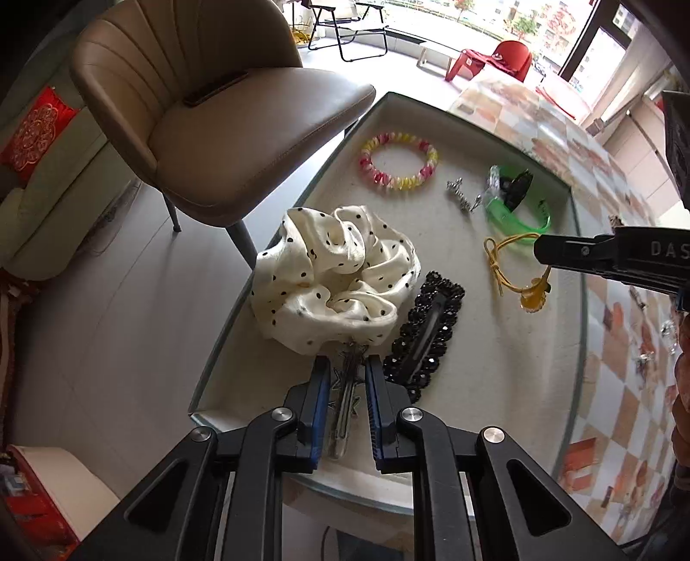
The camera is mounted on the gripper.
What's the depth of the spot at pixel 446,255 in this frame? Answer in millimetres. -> 171 mm
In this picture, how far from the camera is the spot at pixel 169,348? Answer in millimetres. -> 661 mm
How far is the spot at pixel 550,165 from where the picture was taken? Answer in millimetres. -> 244 mm
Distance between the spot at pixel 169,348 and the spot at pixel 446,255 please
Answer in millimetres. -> 802 mm
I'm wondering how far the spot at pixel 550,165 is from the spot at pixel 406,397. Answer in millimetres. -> 357 mm
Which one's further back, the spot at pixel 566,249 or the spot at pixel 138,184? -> the spot at pixel 138,184
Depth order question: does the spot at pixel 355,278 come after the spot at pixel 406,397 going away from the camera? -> yes
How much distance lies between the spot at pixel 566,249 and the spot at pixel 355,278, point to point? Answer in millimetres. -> 125 mm
